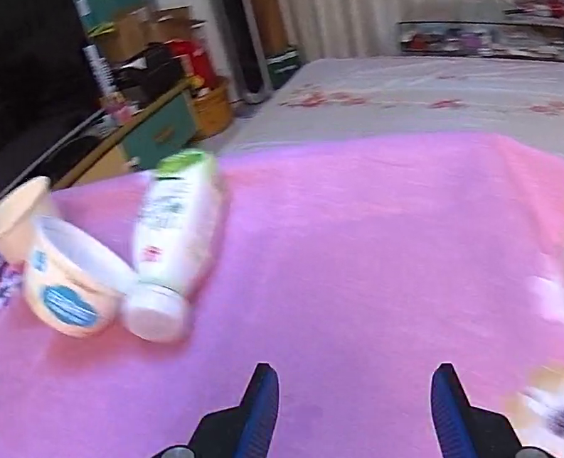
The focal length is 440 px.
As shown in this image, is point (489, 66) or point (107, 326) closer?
point (107, 326)

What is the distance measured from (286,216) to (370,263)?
85 millimetres

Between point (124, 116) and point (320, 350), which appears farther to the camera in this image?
point (124, 116)

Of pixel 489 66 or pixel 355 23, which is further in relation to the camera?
pixel 355 23

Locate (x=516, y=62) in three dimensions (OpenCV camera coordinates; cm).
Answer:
(112.9, -86.6, 185.0)

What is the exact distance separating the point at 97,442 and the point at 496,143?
356 mm

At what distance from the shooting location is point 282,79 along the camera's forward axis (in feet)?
8.383

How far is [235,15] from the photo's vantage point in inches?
87.17

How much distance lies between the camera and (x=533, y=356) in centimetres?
19.1

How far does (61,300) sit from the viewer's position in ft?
0.839

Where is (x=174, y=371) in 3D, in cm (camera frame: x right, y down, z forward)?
(-6.8, 8.5, 25.2)

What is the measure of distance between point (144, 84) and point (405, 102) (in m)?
1.205

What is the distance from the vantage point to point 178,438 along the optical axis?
0.215 metres

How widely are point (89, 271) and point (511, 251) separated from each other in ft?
0.867

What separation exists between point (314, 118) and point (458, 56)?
935 mm

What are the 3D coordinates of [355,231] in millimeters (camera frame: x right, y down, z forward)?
(51, 2, 301)

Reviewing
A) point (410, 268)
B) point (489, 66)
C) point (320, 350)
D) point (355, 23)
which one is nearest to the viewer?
point (320, 350)

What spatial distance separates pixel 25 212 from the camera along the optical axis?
0.303 meters

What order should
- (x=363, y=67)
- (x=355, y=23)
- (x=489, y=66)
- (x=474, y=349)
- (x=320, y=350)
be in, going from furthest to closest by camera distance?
1. (x=355, y=23)
2. (x=363, y=67)
3. (x=489, y=66)
4. (x=320, y=350)
5. (x=474, y=349)

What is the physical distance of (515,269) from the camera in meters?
0.233

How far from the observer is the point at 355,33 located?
2.595 metres

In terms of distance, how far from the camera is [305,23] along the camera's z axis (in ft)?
8.739

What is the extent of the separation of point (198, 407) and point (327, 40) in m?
2.816
